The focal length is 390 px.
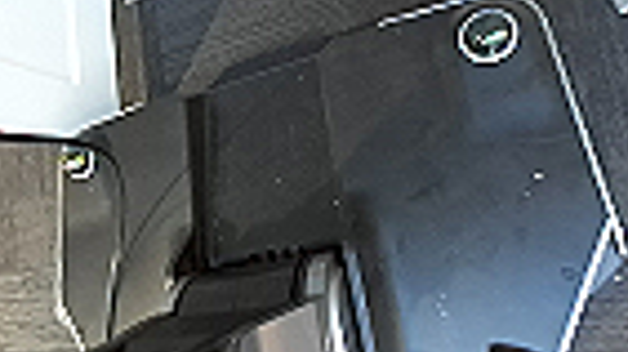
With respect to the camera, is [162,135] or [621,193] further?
[162,135]

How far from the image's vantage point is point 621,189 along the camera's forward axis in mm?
373

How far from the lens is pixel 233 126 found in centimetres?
48.2

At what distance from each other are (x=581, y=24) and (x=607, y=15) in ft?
0.101

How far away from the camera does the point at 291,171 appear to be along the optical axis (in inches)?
17.92

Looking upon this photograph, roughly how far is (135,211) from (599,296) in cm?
50.3

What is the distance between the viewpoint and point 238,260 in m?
0.453

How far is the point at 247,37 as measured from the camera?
74.6 centimetres

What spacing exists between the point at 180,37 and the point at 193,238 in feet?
1.753

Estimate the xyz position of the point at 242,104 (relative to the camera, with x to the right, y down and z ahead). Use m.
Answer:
(-0.090, -0.090, 0.486)

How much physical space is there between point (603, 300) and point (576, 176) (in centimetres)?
12.1

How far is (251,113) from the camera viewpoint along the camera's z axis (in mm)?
479

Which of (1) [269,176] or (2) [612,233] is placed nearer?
(2) [612,233]

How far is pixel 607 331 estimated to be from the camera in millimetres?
381

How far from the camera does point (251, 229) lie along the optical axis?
0.453 m

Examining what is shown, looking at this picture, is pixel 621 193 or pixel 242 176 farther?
pixel 242 176

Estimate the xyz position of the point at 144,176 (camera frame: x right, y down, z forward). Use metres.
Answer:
(-0.211, 0.000, 0.476)

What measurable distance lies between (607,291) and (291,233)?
1.020 feet

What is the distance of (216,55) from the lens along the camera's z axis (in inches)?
30.39

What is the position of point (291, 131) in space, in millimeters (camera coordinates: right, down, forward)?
(-27, -53, 463)

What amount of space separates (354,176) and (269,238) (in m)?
0.121
